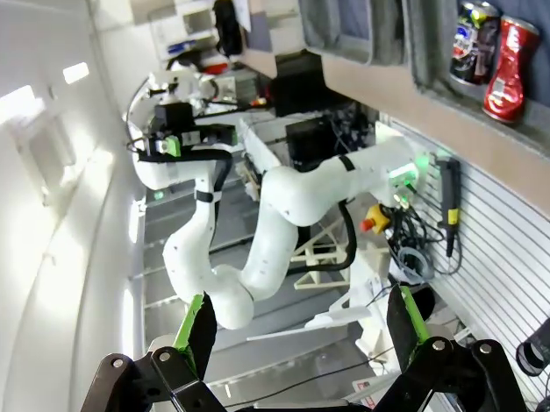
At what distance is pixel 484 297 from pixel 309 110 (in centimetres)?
150.4

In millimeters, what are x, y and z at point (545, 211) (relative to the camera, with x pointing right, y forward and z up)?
(359, 319, -5)

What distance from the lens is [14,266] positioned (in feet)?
4.927

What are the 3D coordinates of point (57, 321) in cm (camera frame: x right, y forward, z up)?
(-149.2, 174.8, -78.2)

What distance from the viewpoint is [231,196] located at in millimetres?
5186

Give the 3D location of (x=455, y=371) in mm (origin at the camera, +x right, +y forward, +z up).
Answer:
(56, 79, -51)

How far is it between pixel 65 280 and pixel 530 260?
105.28 inches

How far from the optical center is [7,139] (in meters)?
1.719

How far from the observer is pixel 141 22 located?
479.4cm

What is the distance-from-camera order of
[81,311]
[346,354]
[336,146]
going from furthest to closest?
[336,146], [346,354], [81,311]

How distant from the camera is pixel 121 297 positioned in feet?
9.833

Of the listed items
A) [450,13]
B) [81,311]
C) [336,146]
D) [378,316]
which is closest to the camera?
[450,13]

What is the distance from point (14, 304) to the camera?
1377mm

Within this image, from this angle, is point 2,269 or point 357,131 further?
point 357,131

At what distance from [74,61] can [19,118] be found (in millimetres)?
2080

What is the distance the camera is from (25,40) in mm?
2111

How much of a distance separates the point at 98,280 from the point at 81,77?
2.893 meters

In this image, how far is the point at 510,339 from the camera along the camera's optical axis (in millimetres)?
569

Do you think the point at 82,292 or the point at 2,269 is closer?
the point at 2,269

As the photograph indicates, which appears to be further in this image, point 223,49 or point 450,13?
point 223,49

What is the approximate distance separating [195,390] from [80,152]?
149.62 inches

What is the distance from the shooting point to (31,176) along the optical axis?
1992 millimetres

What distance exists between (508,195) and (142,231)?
4.557 meters
